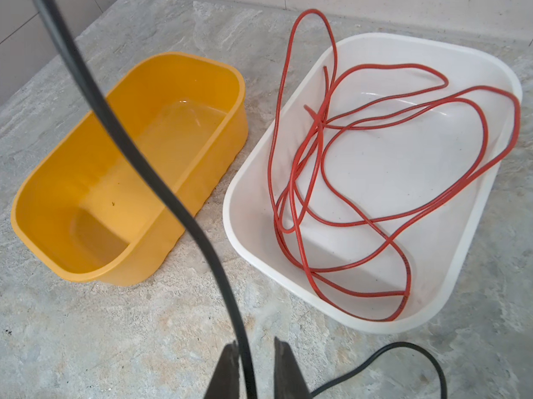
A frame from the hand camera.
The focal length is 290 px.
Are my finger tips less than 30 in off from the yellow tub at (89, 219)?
yes
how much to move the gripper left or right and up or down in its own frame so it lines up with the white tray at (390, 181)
5.1 in right, 1.0 in down
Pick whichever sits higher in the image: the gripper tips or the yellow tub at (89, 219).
the yellow tub at (89, 219)
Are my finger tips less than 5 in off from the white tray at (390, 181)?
no
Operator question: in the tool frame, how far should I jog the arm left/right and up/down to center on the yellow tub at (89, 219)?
7.4 in left, 3.4 in down
